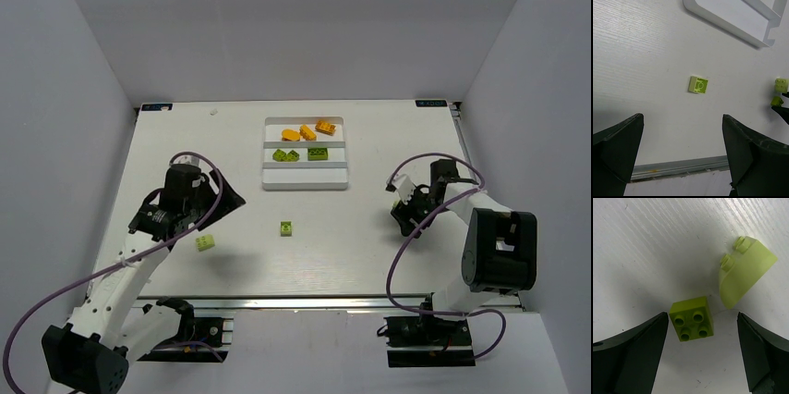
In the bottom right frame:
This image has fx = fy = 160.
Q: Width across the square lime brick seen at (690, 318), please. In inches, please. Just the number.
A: 1.3
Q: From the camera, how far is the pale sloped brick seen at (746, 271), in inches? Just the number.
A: 4.1
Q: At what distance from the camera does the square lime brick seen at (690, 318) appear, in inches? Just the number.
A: 5.2
